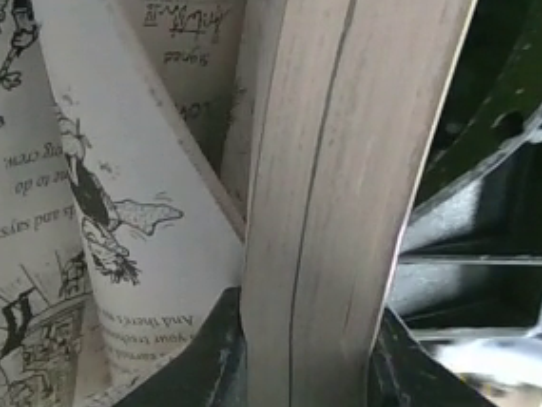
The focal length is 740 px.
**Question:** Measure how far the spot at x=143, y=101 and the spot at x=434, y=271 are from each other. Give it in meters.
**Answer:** 0.108 meters

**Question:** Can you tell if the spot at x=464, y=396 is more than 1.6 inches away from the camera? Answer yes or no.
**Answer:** yes

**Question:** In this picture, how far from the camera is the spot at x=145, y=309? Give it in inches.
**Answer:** 6.2 inches

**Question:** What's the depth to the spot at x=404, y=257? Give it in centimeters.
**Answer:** 20.0 centimeters

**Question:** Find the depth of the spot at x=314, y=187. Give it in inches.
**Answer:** 4.3 inches

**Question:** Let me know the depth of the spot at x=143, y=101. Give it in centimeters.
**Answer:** 13.9 centimeters

